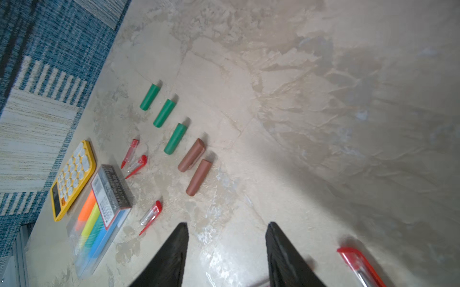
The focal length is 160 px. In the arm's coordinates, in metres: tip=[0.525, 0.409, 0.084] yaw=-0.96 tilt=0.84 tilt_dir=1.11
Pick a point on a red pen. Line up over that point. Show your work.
Red pen: pixel (135, 142)
Going straight down, the gripper lands at: (260, 217)
Gap right in the image ≈ -0.198 m
Gap up in the image ≈ 0.086 m
Image right, in the arm's axes = (cos(yaw), sin(yaw)) = (cos(-0.96), sin(-0.96)) = (0.574, -0.819)
Image up, in the arm's axes = (-sin(yaw), cos(yaw)) = (0.819, 0.574)
Move = gap right · image right + gap up · image up = -0.198 · (0.574, -0.819) + 0.086 · (0.819, 0.574) = (-0.043, 0.212) m
Goal = tip + move = (0.525, 0.409) + (-0.043, 0.212) = (0.482, 0.621) m
Distance to move = √((-0.043)² + 0.212²) = 0.216 m
Already lined up (within 0.02 m)? 0.216 ≥ 0.02, so no
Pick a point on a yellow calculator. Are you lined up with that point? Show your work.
Yellow calculator: pixel (79, 168)
Going straight down, the gripper lands at: (260, 217)
Gap right in the image ≈ -0.360 m
Gap up in the image ≈ 0.053 m
Image right, in the arm's axes = (cos(yaw), sin(yaw)) = (cos(-0.96), sin(-0.96)) = (0.574, -0.819)
Image up, in the arm's axes = (-sin(yaw), cos(yaw)) = (0.819, 0.574)
Move = gap right · image right + gap up · image up = -0.360 · (0.574, -0.819) + 0.053 · (0.819, 0.574) = (-0.163, 0.325) m
Goal = tip + move = (0.525, 0.409) + (-0.163, 0.325) = (0.362, 0.734) m
Distance to move = √((-0.163)² + 0.325²) = 0.364 m
Lined up (within 0.02 m)? 0.364 ≥ 0.02, so no
